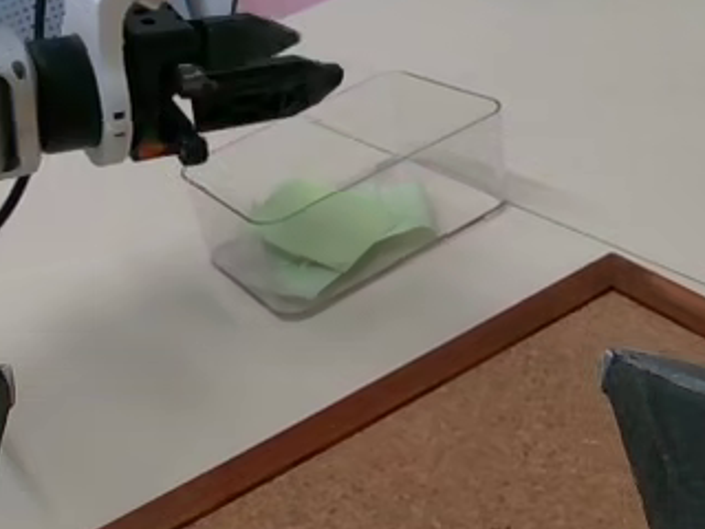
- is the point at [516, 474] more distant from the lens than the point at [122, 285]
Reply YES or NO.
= NO.
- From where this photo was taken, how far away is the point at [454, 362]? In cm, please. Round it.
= 35
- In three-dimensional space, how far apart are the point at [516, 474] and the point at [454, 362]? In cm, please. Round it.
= 6
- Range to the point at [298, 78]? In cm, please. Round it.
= 39
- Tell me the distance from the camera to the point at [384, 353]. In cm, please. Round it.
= 37
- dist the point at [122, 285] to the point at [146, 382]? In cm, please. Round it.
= 9
